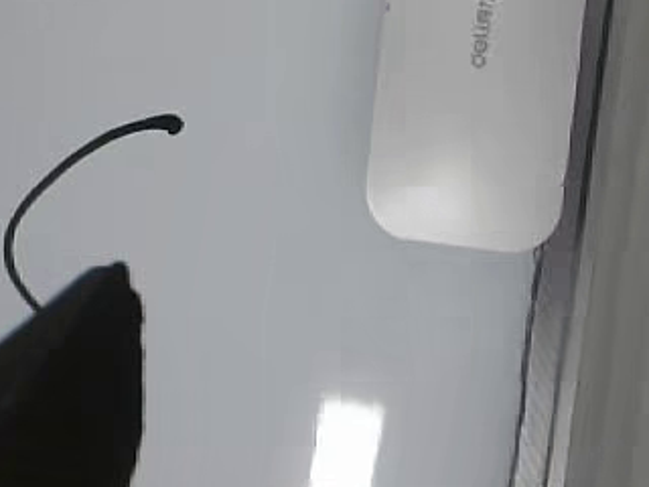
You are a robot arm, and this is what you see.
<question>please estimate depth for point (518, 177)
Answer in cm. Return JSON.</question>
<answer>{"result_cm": 30.9}</answer>
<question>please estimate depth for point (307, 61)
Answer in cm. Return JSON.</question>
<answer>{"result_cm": 33.6}</answer>
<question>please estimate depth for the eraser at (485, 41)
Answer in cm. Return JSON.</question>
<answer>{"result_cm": 31.0}</answer>
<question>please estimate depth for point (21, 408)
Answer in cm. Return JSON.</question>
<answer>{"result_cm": 9.1}</answer>
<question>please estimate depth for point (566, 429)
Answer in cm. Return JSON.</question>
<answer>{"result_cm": 32.2}</answer>
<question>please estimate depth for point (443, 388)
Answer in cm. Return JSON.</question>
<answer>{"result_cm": 33.4}</answer>
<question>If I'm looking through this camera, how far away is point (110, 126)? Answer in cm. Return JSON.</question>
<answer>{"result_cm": 34.7}</answer>
